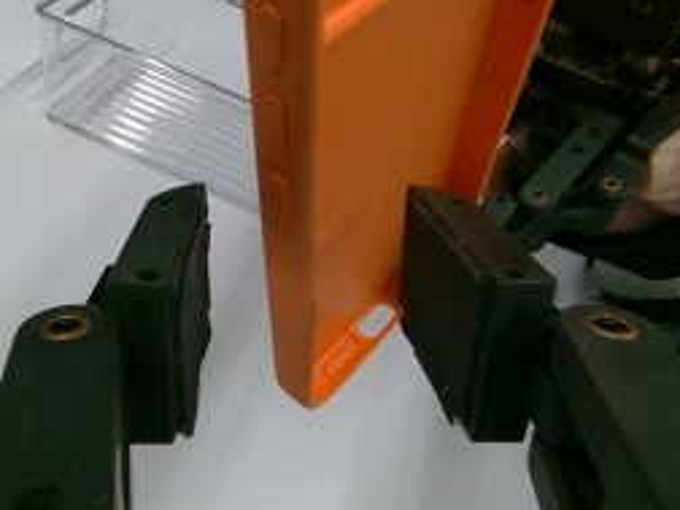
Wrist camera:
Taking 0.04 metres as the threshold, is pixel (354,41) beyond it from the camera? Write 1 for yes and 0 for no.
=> 1
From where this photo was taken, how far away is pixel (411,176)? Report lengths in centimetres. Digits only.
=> 14.1
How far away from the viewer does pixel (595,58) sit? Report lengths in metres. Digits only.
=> 0.203
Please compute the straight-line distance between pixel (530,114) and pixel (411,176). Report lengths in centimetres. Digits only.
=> 9.4
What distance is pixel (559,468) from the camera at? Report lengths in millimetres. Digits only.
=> 75
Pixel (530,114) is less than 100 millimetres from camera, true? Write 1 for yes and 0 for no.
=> 0
